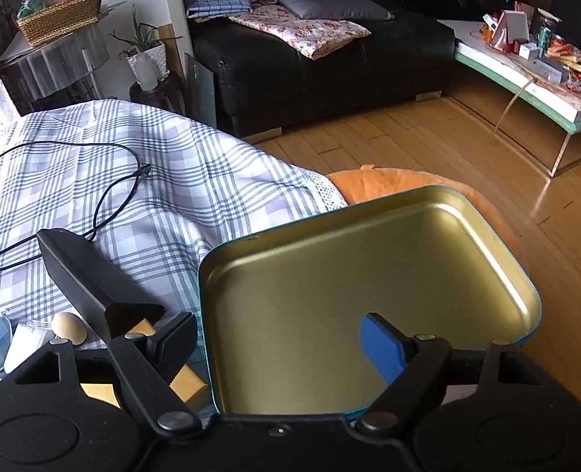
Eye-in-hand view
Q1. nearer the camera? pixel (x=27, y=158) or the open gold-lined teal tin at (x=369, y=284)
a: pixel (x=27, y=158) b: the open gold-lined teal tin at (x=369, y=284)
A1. b: the open gold-lined teal tin at (x=369, y=284)

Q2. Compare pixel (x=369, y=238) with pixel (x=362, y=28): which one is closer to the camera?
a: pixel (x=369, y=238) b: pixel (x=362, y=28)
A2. a: pixel (x=369, y=238)

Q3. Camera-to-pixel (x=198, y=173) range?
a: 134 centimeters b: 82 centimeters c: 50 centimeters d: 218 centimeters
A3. c: 50 centimeters

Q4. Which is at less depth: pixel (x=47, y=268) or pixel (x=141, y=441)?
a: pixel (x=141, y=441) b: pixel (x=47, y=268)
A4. a: pixel (x=141, y=441)

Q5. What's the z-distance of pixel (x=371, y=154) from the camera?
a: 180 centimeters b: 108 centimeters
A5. b: 108 centimeters

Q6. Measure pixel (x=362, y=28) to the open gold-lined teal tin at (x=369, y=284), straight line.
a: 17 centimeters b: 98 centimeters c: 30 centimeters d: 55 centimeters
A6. b: 98 centimeters

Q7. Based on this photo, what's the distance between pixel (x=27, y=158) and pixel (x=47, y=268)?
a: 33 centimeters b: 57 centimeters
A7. a: 33 centimeters

